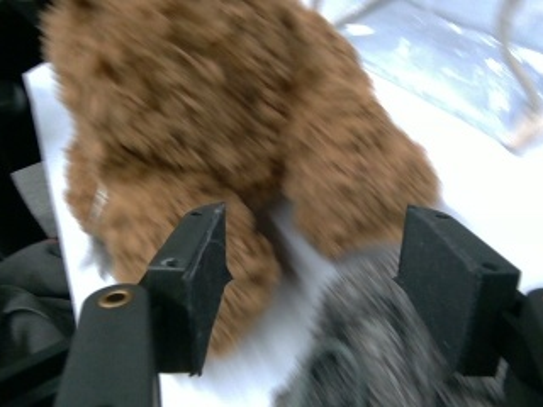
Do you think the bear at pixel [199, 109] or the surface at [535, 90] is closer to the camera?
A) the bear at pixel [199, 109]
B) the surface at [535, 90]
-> A
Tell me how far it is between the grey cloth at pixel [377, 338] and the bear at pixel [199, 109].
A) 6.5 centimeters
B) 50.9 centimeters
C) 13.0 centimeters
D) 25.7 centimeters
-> C
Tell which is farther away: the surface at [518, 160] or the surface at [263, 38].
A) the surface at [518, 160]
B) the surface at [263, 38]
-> A
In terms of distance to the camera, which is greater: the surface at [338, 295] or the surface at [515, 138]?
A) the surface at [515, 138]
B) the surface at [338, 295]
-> A
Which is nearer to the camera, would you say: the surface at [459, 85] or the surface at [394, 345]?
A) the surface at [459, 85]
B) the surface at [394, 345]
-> B
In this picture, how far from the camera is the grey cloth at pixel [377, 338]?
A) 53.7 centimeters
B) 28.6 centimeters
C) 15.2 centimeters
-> C
